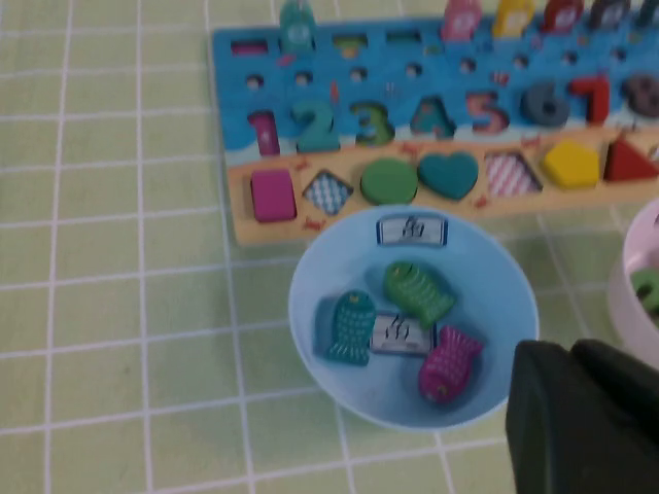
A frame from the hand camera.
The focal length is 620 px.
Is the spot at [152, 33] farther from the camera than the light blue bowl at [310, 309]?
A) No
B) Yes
B) Yes
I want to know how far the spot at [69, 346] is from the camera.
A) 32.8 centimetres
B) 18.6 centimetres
A) 32.8 centimetres
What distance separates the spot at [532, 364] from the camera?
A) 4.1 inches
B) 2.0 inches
A) 4.1 inches
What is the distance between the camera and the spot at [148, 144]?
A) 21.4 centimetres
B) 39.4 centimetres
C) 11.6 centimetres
B) 39.4 centimetres
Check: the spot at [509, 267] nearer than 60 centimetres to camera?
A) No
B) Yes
B) Yes
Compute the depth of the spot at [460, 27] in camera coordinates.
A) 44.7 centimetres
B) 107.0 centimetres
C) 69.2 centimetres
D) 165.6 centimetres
A) 44.7 centimetres
